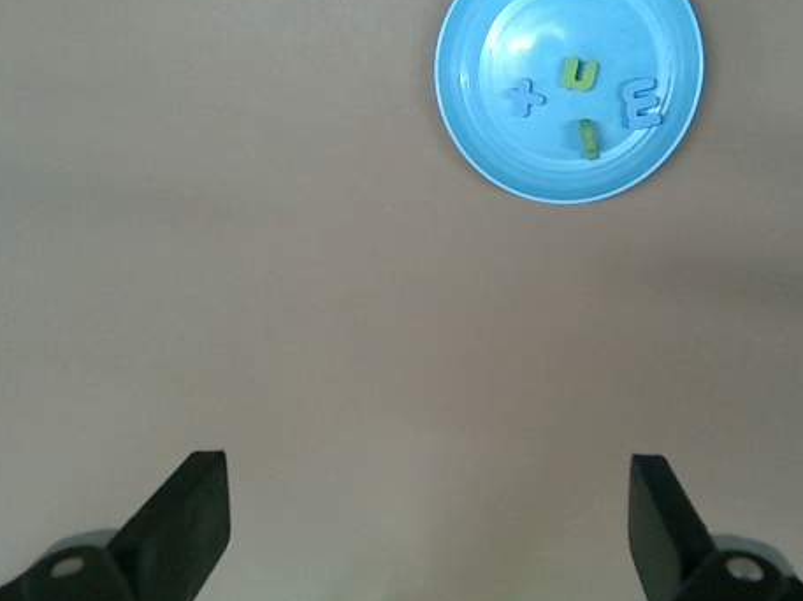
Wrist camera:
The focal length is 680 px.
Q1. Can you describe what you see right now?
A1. A round blue plate holding a few small green and blue pieces sits on a plain beige-brown surface, with two dark gripper fingers at the bottom corners.

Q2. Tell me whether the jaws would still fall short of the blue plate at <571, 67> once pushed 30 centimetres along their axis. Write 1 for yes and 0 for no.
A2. 1

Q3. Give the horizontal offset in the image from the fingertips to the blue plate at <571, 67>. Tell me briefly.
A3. Just about 8.7 centimetres right.

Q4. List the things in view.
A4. A blue plate, a green U, a blue E, a blue plus-shaped piece, a thin green piece and two dark gripper fingers.

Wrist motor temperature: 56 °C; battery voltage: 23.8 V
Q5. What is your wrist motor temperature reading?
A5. My wrist motor temperature reads 56 °C.

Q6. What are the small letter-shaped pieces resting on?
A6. A blue plate

